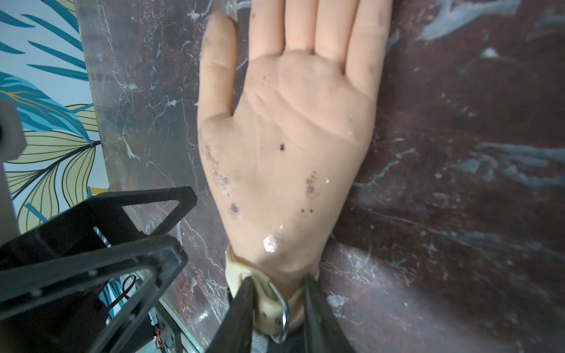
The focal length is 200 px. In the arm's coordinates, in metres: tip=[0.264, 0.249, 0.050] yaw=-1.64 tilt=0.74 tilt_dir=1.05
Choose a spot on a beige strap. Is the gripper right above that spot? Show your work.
Beige strap: at (246, 271)
Where the gripper would land: (279, 286)
Error right in the picture ≈ -0.011 m
Error up in the picture ≈ 0.009 m
Picture right, in the arm's axes = (cos(yaw), sin(yaw)) = (cos(-1.64), sin(-1.64)) = (-0.069, -0.998)
Picture up, in the arm's axes = (-sin(yaw), cos(yaw)) = (0.998, -0.069)
Move = error right × picture right + error up × picture up = -0.011 × (-0.069, -0.998) + 0.009 × (0.998, -0.069) = (0.010, 0.010) m
Goal = tip + move = (0.264, 0.249) + (0.010, 0.010) = (0.274, 0.259) m
Length of the move = √(0.010² + 0.010²) = 0.014 m
Lined up (within 0.02 m)? 0.014 < 0.02, so yes
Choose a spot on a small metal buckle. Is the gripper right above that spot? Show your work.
Small metal buckle: at (279, 339)
Where the gripper would land: (279, 286)
Error right in the picture ≈ 0.010 m
Error up in the picture ≈ -0.011 m
Picture right, in the arm's axes = (cos(yaw), sin(yaw)) = (cos(-1.64), sin(-1.64)) = (-0.069, -0.998)
Picture up, in the arm's axes = (-sin(yaw), cos(yaw)) = (0.998, -0.069)
Move = error right × picture right + error up × picture up = 0.010 × (-0.069, -0.998) + (-0.011) × (0.998, -0.069) = (-0.012, -0.009) m
Goal = tip + move = (0.264, 0.249) + (-0.012, -0.009) = (0.252, 0.240) m
Length of the move = √((-0.012)² + (-0.009)²) = 0.015 m
Lined up (within 0.02 m)? 0.015 < 0.02, so yes
